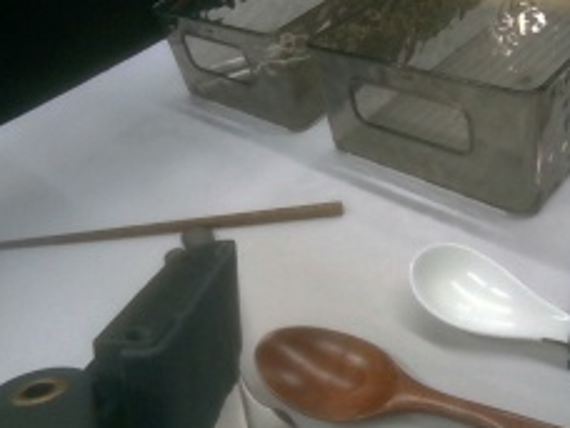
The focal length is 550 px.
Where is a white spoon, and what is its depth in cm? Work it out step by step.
Position in the image: (478, 296)
Edges: (413, 258), (552, 342)
Span in the image = √((552 - 413)² + (342 - 258)²) = 162 px
True span ≈ 7.1 cm
Distance = focal length × true span / span in the image = 550 × 7.1 / 162 = 24.1 cm
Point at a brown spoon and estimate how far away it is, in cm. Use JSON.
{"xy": [416, 399], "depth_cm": 21.6}
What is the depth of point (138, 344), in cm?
6.7
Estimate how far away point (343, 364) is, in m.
0.226
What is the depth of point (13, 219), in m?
0.390
